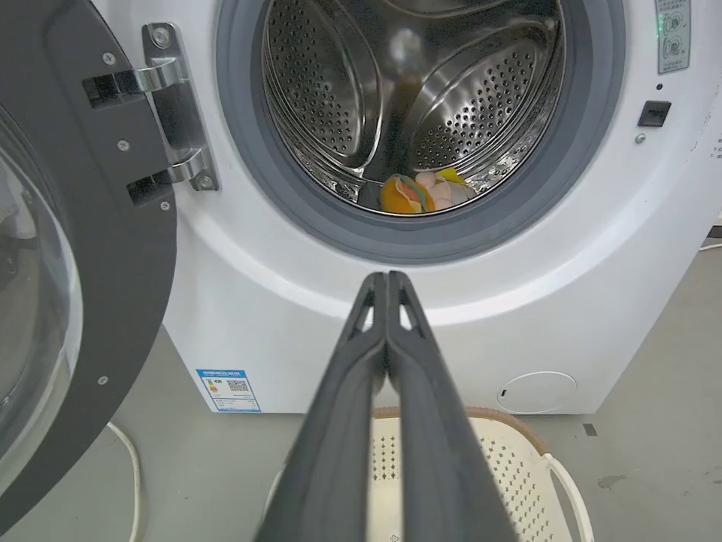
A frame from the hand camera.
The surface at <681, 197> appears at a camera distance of 0.313 meters.
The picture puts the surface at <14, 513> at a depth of 0.281 meters.
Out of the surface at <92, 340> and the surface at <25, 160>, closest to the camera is the surface at <25, 160>.
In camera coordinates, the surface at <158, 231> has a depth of 0.325 meters.
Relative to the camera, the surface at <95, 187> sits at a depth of 0.273 meters.
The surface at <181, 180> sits 0.336 meters from the camera.
